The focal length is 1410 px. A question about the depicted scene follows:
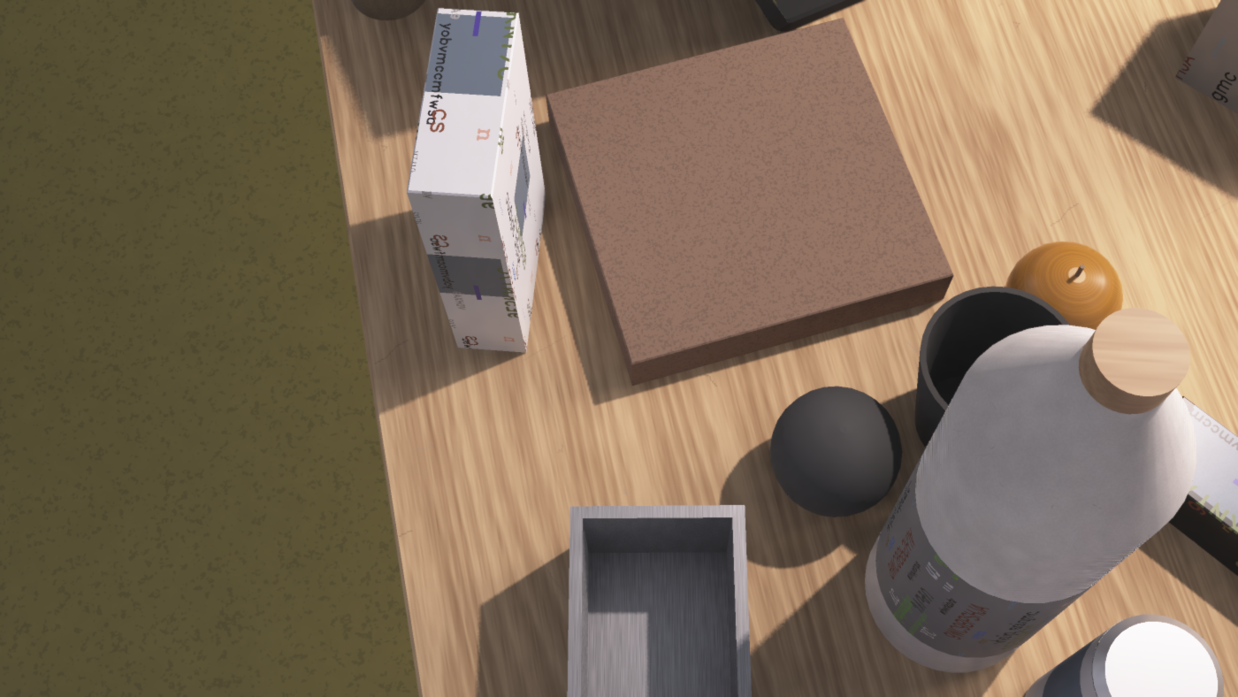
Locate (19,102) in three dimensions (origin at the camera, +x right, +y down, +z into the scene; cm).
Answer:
(-78.9, -32.4, 185.8)

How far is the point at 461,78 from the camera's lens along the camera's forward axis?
646 millimetres

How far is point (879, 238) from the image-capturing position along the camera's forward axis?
77.0 cm

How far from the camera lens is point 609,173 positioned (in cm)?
79.0

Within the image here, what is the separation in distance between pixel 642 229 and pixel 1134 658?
1.116 ft

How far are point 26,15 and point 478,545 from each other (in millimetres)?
1488

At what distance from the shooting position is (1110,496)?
1.567 ft

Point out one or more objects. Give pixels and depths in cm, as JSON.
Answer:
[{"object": "bottle", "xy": [1034, 487], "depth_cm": 48.5}]

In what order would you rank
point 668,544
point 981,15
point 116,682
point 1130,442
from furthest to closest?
point 116,682 → point 981,15 → point 668,544 → point 1130,442

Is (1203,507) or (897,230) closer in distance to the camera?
(1203,507)

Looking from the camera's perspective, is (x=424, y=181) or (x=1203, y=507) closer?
(x=424, y=181)

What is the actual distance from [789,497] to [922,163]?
220mm

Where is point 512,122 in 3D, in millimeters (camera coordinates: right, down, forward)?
(-50, -107, 666)

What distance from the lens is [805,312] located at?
2.474ft

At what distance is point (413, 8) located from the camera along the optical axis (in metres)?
0.871

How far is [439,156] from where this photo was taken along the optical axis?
0.630 meters

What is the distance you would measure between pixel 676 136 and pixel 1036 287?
21.5 cm

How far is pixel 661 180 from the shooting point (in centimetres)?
78.8
